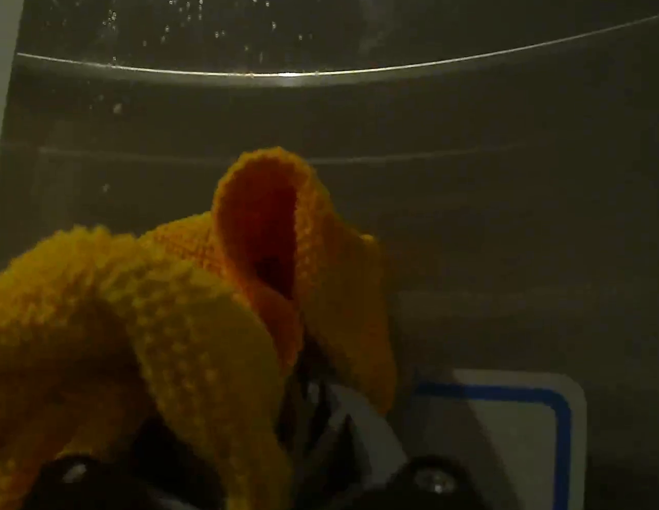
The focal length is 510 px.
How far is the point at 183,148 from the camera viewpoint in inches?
4.90

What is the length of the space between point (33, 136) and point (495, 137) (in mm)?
132

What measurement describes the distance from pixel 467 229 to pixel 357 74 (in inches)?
1.72

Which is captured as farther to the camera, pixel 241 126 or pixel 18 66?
pixel 18 66

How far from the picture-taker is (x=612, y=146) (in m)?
0.099

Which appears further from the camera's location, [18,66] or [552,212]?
[18,66]

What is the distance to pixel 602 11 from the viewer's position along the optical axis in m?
0.103

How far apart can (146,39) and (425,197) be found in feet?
0.301

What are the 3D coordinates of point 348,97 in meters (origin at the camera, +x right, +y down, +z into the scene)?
(0.005, -0.036, 0.115)

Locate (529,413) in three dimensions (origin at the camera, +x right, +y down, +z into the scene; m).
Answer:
(0.037, 0.029, 0.094)

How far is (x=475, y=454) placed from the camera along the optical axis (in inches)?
3.74

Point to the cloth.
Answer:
(58, 375)

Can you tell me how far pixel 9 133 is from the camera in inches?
5.75

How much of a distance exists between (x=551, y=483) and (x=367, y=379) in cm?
3.8

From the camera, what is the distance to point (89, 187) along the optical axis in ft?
0.430

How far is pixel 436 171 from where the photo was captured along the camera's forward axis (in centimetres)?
10.6

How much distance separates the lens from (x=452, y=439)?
0.317 ft

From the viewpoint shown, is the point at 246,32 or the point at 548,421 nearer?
the point at 548,421
